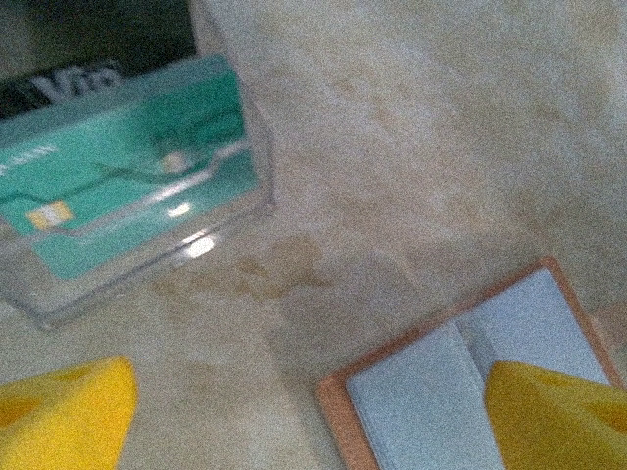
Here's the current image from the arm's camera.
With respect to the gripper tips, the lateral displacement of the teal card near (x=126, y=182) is 6.4 centimeters to the left.
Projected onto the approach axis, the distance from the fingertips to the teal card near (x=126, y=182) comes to 5.9 centimeters.
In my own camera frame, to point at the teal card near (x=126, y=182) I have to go up.
